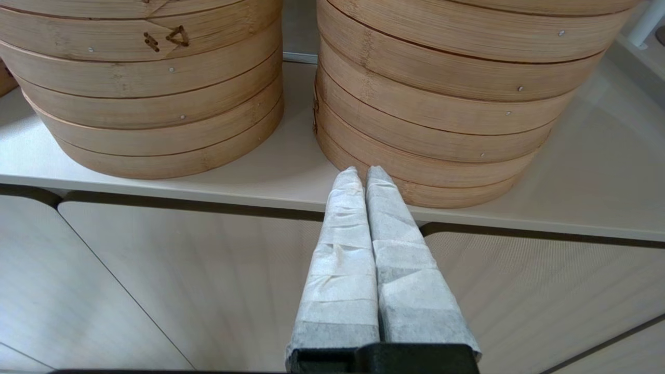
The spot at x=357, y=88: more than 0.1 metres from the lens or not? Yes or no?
Yes
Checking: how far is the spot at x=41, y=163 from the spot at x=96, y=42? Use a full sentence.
In the real scene, the spot at x=41, y=163 and the spot at x=96, y=42 are separated by 16.0 centimetres, point to point.
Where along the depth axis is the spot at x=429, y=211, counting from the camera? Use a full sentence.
From the lens, the spot at x=429, y=211 is about 27.2 centimetres away.
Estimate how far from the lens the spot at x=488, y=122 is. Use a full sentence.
The z-distance from the camera to the spot at x=488, y=122 is 22.0 centimetres.
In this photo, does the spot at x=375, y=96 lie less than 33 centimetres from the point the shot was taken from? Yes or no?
Yes
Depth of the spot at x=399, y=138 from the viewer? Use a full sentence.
The distance between the lens and the spot at x=399, y=138 is 24.0 centimetres.
